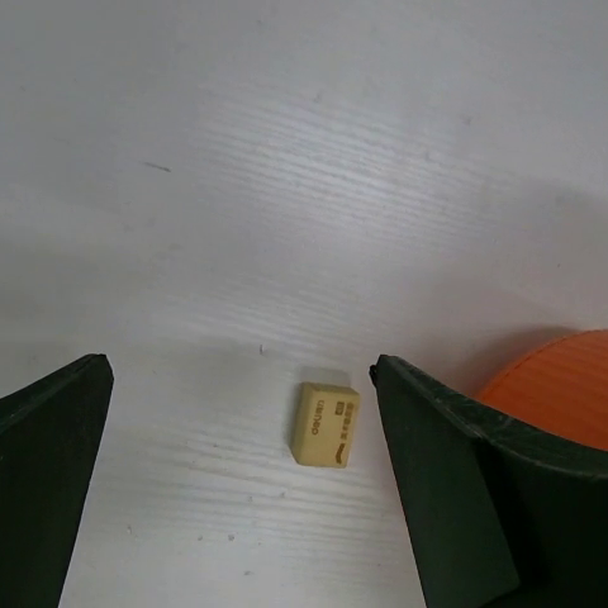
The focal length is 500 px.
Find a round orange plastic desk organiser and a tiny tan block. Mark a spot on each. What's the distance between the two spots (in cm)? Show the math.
Round orange plastic desk organiser: pixel (589, 386), depth ≈ 16.6 cm
Tiny tan block: pixel (327, 408), depth ≈ 20.0 cm
Offset across the image ≈ 8.5 cm
Depth offset = 20.0 - 16.6 = 3.4 cm
Distance = √(offset across the image² + depth offset²) = √(8.5² + 3.4²) = 9.2 cm
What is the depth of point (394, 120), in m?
0.20
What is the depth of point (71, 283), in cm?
18.5
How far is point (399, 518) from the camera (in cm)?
22.9
